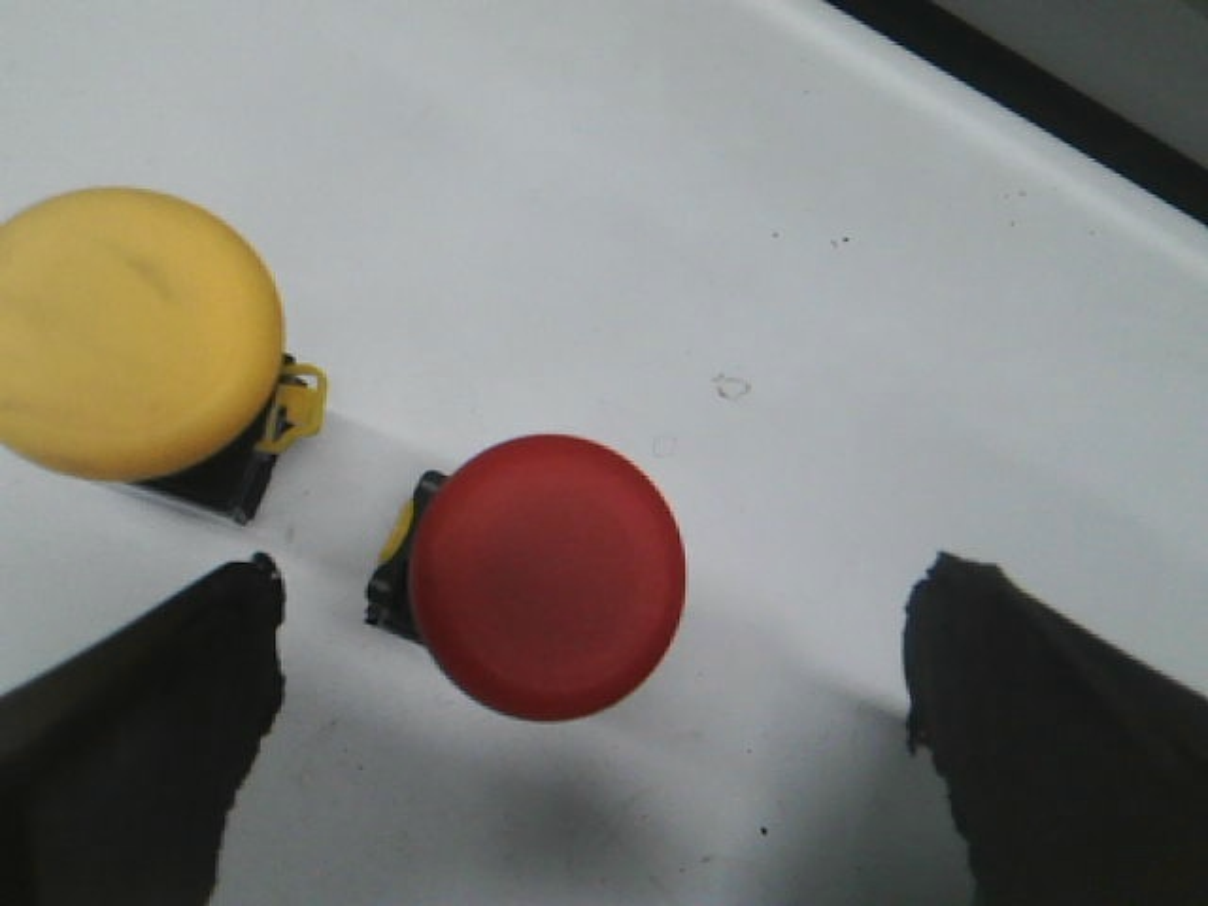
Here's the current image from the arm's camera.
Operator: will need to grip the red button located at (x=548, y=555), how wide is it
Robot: 3.8 cm
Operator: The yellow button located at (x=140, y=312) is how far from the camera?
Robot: 11.7 cm
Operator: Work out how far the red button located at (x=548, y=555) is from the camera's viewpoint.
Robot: 12.6 cm
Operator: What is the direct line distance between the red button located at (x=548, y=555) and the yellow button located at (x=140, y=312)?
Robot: 6.0 cm
